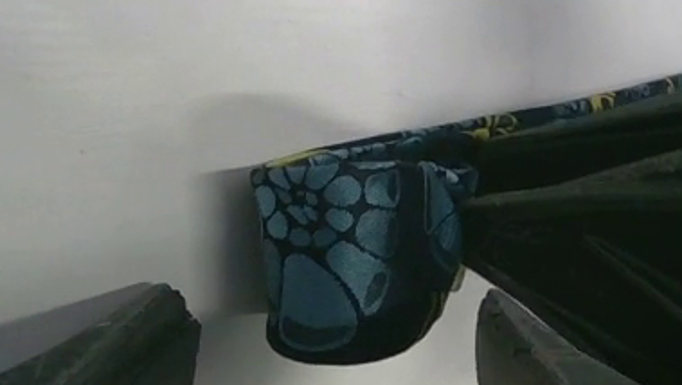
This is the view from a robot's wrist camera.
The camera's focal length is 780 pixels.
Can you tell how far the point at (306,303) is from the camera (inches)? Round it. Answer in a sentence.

Looking through the camera, the point at (306,303) is about 6 in away.

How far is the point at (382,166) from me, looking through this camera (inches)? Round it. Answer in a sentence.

The distance from the camera to the point at (382,166) comes out to 6 in.

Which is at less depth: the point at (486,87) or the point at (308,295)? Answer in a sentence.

Looking at the point at (486,87) and the point at (308,295), what sits nearer the lens is the point at (308,295).

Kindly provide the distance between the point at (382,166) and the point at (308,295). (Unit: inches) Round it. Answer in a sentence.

Going straight from the point at (382,166) to the point at (308,295) covers 1 in.

